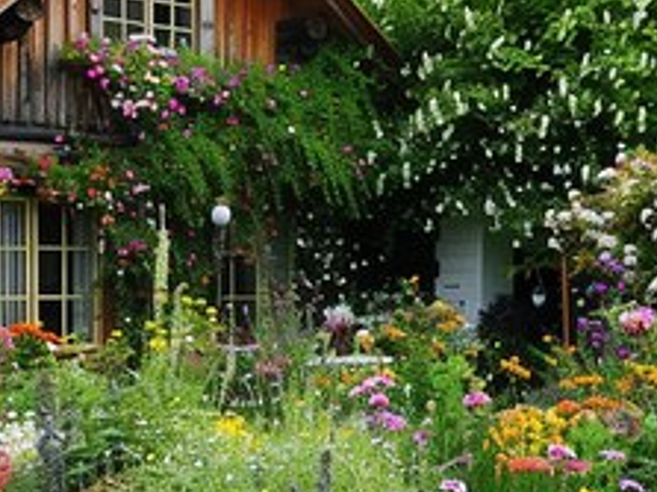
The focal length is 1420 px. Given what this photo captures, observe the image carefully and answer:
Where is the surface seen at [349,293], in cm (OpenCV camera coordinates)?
(22, 51, 1528)

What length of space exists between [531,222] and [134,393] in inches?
299

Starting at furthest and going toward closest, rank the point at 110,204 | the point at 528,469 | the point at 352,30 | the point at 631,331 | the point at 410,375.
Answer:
the point at 352,30 → the point at 110,204 → the point at 410,375 → the point at 631,331 → the point at 528,469

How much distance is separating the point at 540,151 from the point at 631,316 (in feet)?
26.2

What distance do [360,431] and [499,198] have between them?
8.46 metres

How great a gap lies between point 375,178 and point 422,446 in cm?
864

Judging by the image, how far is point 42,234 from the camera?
1269 cm

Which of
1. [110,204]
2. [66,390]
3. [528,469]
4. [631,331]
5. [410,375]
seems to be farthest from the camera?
[110,204]

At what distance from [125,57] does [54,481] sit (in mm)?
7558

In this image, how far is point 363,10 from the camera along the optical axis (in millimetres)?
14928

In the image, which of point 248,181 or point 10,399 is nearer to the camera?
point 10,399

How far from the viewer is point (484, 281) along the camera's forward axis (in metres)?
15.2

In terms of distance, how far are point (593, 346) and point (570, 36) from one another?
582cm

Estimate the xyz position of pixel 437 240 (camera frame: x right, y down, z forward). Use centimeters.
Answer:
(119, -6, 1568)

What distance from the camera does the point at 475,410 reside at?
6.53m

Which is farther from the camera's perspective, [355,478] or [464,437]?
[464,437]

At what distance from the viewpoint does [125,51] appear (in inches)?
506

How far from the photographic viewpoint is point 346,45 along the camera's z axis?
1493 centimetres

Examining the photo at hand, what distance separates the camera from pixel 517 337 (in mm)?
14470

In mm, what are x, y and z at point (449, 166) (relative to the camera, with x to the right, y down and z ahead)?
(1211, -791, 14419)

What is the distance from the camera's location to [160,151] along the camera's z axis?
12741mm

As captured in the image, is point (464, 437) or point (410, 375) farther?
point (410, 375)

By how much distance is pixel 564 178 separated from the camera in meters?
13.9
